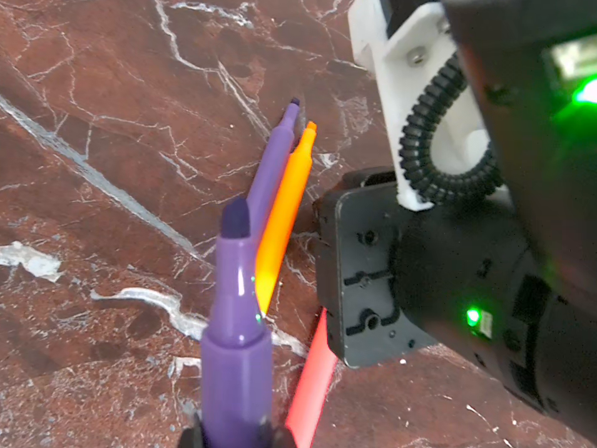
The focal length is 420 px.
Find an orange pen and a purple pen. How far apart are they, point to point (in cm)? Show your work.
Orange pen: pixel (289, 195), depth ~ 24.9 cm
Purple pen: pixel (235, 344), depth ~ 7.9 cm
Difference in the image plane ~ 4.5 cm
Depth difference = 24.9 - 7.9 = 17.0 cm
Straight-line distance = sqrt(difference in the image plane**2 + depth difference**2) = sqrt(4.5**2 + 17.0**2) = 17.6 cm
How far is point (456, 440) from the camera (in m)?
0.247
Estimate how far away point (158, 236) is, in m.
0.236
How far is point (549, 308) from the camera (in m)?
0.106
